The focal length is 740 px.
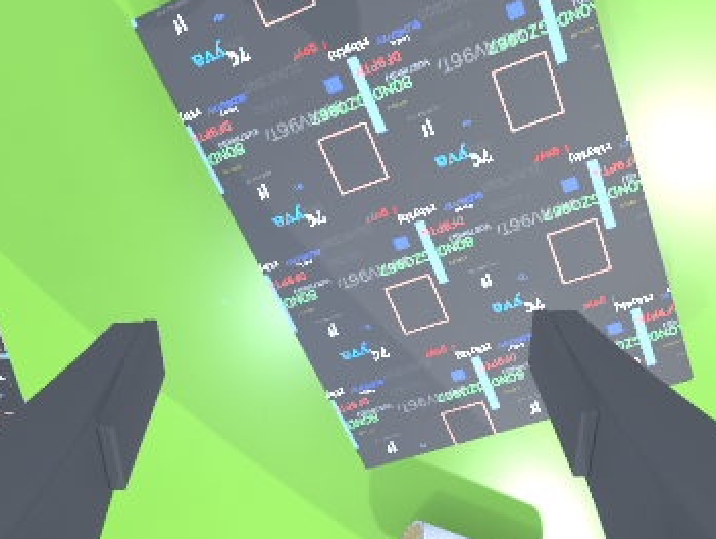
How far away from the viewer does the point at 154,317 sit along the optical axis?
0.923ft

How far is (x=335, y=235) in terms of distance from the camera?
23.3cm

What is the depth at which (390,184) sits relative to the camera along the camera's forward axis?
0.734 feet

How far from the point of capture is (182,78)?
0.212 meters

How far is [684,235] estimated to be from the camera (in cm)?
25.3

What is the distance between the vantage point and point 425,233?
23.1cm

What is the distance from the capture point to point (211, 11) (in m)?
0.203

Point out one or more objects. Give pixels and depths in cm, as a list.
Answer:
- book (427, 150): 21.8 cm
